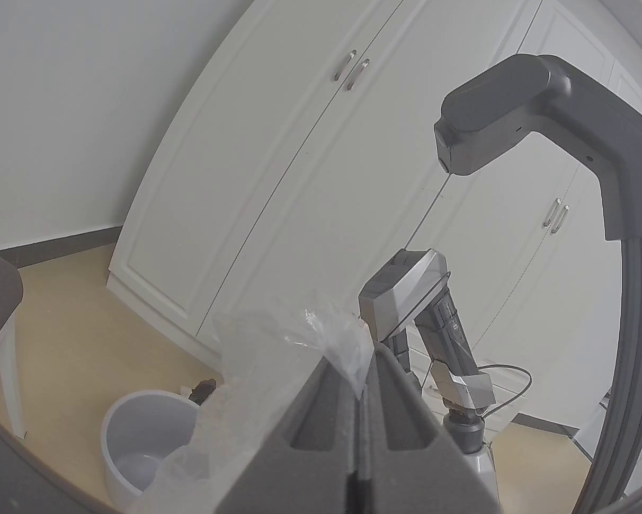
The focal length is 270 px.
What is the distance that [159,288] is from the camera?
86.7 centimetres

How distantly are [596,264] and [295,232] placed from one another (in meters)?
1.06

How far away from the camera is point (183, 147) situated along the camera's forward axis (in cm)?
74.6

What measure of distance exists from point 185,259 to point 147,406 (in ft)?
1.50

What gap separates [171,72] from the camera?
2.522ft

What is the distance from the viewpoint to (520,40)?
54.0 centimetres

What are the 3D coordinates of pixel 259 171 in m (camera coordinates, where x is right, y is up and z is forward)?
(-0.177, 0.235, 0.742)

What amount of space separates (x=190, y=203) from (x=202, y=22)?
25.09 inches

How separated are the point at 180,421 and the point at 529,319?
1021 millimetres

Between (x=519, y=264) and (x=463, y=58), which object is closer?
(x=463, y=58)

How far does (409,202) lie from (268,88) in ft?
1.70

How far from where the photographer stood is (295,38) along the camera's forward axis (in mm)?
632

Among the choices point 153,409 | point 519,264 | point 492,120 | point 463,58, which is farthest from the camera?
point 519,264

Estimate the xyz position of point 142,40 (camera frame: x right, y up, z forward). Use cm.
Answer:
(-55.9, 59.9, 57.5)

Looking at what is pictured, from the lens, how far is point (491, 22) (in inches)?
21.22

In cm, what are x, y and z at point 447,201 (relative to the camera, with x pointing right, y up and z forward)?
(35.4, 14.8, 70.7)

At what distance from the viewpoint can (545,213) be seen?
2.235 ft

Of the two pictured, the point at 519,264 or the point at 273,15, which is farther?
the point at 519,264

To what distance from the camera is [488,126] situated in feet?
0.48

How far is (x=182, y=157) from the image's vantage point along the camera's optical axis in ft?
2.47

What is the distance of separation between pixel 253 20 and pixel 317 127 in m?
0.41

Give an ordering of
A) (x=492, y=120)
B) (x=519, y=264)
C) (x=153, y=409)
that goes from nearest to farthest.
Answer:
(x=492, y=120), (x=153, y=409), (x=519, y=264)

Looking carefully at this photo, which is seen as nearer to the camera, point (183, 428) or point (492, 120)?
point (492, 120)
